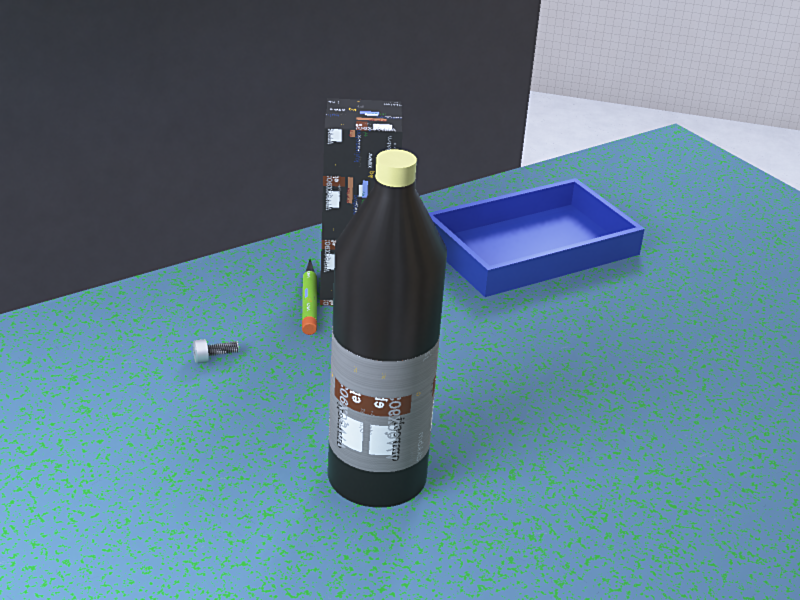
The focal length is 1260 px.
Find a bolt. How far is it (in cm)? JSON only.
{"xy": [211, 349], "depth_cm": 123.0}
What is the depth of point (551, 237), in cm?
147.1
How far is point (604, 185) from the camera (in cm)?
159.3
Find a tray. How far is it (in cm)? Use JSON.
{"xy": [535, 236], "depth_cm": 147.1}
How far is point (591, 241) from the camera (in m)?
1.405
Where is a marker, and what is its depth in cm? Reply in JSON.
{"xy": [309, 300], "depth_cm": 131.0}
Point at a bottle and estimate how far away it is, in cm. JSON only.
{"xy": [385, 341], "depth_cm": 98.1}
